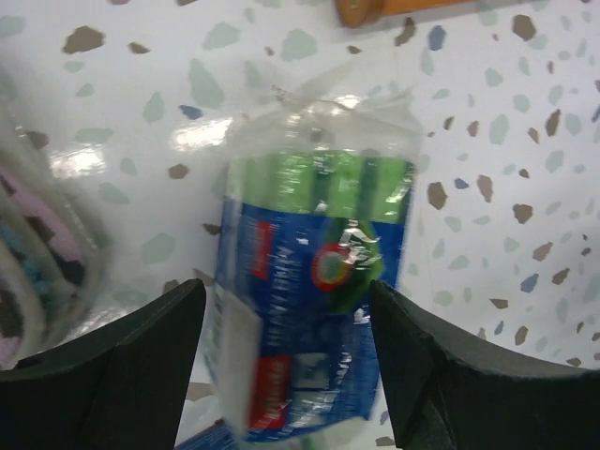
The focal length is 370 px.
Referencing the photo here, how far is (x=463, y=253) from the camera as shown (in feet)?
0.838

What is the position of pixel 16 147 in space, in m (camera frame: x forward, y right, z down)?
(0.163, -0.131, -0.036)

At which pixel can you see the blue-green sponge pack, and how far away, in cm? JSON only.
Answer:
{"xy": [314, 233], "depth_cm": 13.9}

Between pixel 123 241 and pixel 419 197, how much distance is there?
7.00 inches

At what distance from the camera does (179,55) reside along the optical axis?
0.184m

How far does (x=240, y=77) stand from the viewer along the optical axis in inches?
7.64

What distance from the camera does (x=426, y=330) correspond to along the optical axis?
0.093m

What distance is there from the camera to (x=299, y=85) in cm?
20.4

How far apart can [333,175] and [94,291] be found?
13.1 cm

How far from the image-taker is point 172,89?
0.185 metres

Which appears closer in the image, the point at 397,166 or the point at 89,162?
the point at 397,166

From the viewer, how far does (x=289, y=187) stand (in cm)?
13.7

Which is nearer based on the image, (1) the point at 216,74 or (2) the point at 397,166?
(2) the point at 397,166

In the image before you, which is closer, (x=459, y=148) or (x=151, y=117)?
(x=151, y=117)

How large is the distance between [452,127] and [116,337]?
22.7cm

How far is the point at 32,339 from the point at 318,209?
0.120 m

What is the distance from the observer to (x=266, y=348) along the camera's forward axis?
0.139m

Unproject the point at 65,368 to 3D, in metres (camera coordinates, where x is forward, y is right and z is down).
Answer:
(0.066, -0.044, 0.026)
